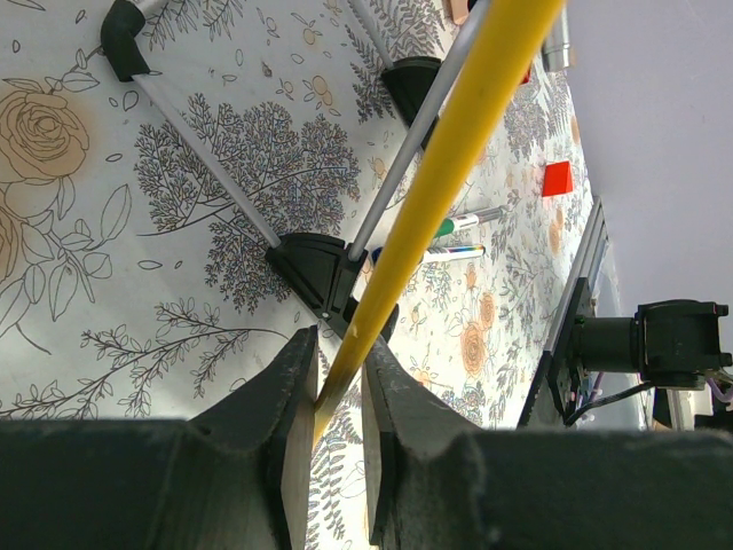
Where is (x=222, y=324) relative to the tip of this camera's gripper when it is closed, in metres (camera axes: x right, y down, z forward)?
(-0.048, -0.001, 0.042)

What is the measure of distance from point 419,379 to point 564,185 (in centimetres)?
35.2

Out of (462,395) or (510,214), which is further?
(510,214)

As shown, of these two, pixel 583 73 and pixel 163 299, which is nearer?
pixel 163 299

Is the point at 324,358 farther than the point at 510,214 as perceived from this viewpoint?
No

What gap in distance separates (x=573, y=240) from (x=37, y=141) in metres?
0.621

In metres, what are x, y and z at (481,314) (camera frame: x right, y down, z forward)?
(0.091, 0.031, 0.394)

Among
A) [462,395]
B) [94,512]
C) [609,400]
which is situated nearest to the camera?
[94,512]

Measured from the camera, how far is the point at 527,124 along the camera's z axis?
0.527m

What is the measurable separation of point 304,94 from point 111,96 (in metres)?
0.102

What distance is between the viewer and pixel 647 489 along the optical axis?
0.104 ft

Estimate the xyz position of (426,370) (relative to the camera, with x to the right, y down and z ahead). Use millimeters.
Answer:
(38, 61, 316)

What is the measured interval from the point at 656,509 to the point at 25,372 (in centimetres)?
15.5

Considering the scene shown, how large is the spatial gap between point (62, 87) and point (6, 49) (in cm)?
1.6

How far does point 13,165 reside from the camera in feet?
0.444

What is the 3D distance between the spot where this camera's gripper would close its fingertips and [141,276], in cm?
7.3

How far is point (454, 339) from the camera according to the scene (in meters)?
0.351

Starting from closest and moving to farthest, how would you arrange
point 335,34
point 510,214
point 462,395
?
point 335,34 < point 462,395 < point 510,214

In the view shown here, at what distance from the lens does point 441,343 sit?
0.336 metres

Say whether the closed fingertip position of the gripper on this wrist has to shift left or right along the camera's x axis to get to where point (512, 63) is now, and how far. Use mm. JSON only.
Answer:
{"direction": "right", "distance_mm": 24}

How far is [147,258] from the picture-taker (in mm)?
167

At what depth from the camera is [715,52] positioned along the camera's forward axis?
63.2 cm

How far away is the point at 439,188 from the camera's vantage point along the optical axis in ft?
0.203

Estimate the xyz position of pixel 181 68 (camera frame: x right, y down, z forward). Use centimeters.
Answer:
(-7.1, -7.9, 18.5)

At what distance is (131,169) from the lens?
0.165 m

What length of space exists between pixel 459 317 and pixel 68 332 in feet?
0.881

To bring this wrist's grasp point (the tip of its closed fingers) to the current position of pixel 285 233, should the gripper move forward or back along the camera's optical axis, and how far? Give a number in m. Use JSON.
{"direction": "forward", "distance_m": 0.074}
